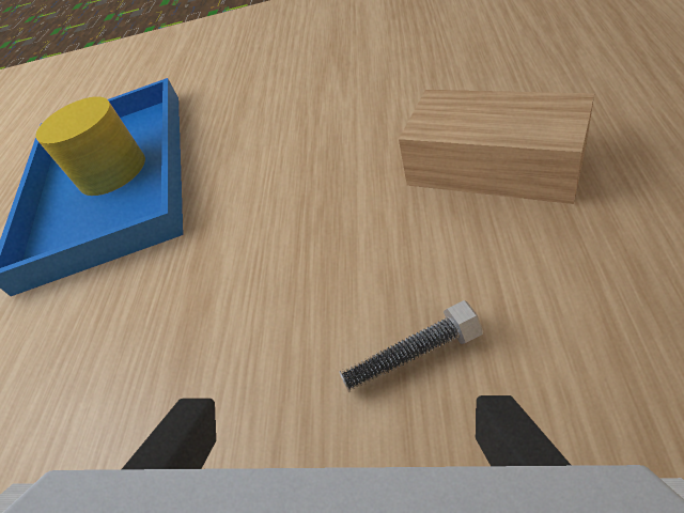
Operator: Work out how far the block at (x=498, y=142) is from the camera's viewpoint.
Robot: ~23.7 centimeters
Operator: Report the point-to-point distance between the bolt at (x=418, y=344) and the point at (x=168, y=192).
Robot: ~18.4 centimeters
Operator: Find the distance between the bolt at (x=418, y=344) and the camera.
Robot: ~20.1 centimeters
